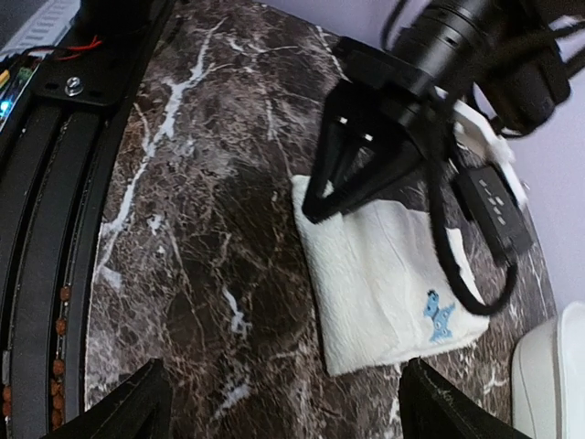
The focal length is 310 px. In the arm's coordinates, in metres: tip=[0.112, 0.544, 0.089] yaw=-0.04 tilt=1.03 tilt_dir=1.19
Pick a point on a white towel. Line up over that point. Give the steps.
White towel: pixel (390, 310)
Where the gripper would land: (216, 375)
Gap right in the image ≈ 0.112 m
Gap up in the image ≈ 0.042 m
Image right, in the arm's axes = (cos(yaw), sin(yaw)) = (cos(-0.04), sin(-0.04)) = (0.999, -0.040)
Image up, in the arm's axes = (-sin(yaw), cos(yaw)) = (0.040, 0.999)
Move = gap right × image right + gap up × image up = 0.112 × (0.999, -0.040) + 0.042 × (0.040, 0.999) = (0.114, 0.037) m
Goal = tip + move = (0.112, 0.544) + (0.114, 0.037) = (0.226, 0.581) m
Length of the move = √(0.114² + 0.037²) = 0.120 m
Lined up already (within 0.02 m)? 0.120 ≥ 0.02, so no
